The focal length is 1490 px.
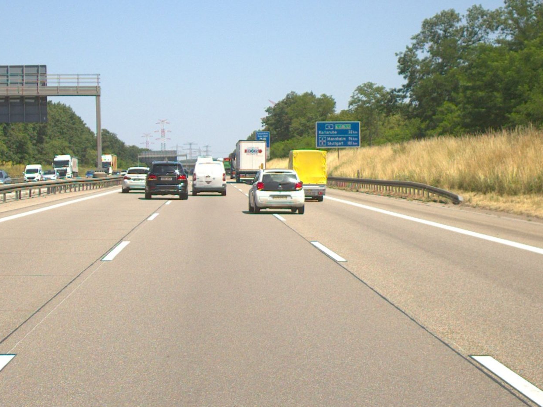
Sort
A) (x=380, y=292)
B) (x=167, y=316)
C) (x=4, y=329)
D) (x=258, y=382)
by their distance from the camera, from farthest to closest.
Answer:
(x=380, y=292), (x=167, y=316), (x=4, y=329), (x=258, y=382)

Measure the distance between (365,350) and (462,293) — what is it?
561 centimetres

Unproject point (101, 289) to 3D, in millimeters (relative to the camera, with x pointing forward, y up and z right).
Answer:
(17695, -1015, -2027)

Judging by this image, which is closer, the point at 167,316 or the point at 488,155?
the point at 167,316

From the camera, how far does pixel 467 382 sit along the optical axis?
1037 centimetres

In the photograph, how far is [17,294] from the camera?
1685 centimetres

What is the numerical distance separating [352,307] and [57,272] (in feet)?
19.1

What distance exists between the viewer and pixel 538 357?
462 inches

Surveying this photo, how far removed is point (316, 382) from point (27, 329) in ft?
13.1

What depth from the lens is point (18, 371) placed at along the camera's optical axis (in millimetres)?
10757

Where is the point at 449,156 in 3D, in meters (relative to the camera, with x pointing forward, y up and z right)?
(79.49, 2.50, 9.49)

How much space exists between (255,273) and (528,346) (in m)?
8.31

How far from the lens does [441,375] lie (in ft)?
35.1

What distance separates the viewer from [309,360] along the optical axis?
37.2ft

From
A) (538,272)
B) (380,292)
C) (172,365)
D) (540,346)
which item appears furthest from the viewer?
(538,272)

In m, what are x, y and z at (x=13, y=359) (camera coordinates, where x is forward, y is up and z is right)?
(11.34, -1.18, -1.98)

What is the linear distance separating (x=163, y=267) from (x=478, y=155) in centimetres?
4919

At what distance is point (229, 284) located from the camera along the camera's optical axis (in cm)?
1852

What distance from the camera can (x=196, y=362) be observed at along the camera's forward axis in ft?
37.0

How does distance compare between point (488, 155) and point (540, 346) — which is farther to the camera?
point (488, 155)

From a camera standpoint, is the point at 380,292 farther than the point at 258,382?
Yes

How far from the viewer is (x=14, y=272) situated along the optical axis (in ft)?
65.7

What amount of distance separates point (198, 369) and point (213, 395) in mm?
1178
